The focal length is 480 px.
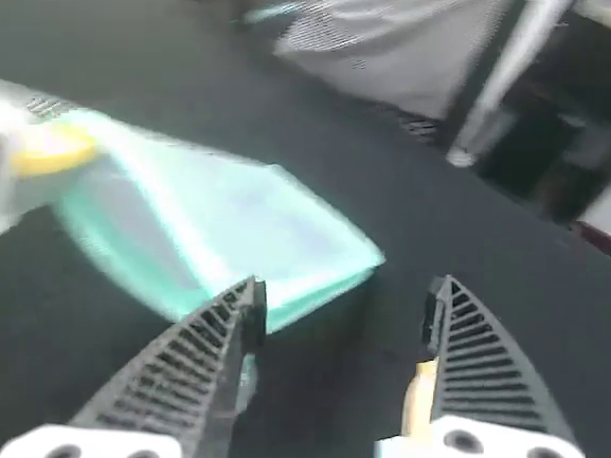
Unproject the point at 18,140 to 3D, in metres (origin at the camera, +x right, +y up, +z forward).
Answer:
(-0.092, 0.028, 0.154)

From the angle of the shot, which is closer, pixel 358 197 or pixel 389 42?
pixel 358 197

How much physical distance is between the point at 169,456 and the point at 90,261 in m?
0.268

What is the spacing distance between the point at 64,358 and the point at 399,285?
22.1 cm

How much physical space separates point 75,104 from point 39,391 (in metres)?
0.254

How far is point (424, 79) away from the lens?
0.674 m

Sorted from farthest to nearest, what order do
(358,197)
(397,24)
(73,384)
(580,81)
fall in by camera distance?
(580,81)
(397,24)
(358,197)
(73,384)

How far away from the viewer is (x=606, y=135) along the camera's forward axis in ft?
4.628

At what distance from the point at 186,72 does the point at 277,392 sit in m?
0.337

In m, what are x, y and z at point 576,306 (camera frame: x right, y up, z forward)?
(0.212, -0.060, 0.378)

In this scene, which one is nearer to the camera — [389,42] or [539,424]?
[539,424]

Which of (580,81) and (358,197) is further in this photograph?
(580,81)

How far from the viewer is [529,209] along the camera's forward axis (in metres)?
0.447

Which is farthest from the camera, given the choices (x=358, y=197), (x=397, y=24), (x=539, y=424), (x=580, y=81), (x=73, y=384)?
(x=580, y=81)

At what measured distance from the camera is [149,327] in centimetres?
29.0

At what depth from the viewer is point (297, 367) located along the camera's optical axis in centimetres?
29.3

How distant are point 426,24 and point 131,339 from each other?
20.56 inches

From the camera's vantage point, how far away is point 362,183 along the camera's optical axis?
0.423m

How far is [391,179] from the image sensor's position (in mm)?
435

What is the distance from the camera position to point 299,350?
11.83 inches

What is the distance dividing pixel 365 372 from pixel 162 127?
0.870 ft

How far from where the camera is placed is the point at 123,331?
0.936ft

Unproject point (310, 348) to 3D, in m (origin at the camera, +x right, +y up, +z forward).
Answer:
(0.003, -0.075, 0.303)
